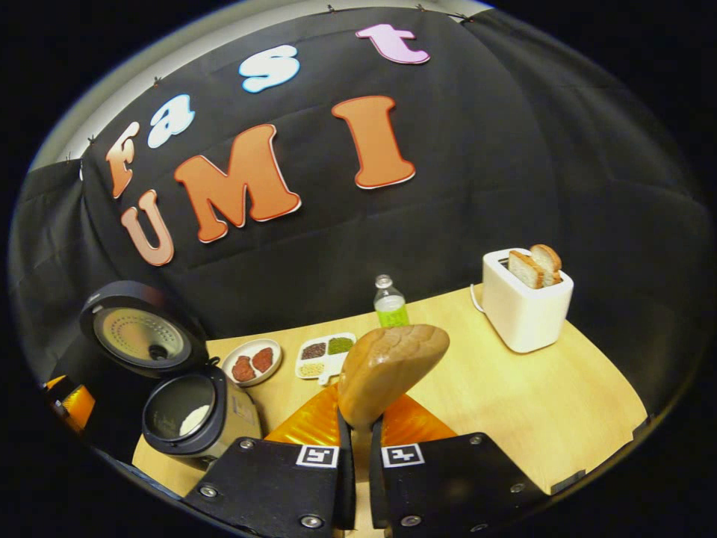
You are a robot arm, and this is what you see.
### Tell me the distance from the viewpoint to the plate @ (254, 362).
~56.8 centimetres.

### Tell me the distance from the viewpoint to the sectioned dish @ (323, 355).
~54.6 centimetres.

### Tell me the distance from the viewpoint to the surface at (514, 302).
~35.1 centimetres.

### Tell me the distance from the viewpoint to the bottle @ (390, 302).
~43.8 centimetres.

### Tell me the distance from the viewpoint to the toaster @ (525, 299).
~31.7 centimetres.

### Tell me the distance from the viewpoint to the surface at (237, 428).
~24.3 centimetres.

